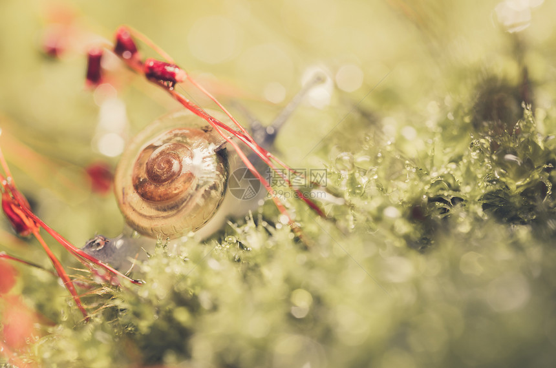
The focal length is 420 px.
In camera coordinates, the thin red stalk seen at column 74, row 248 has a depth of 3.1 cm.
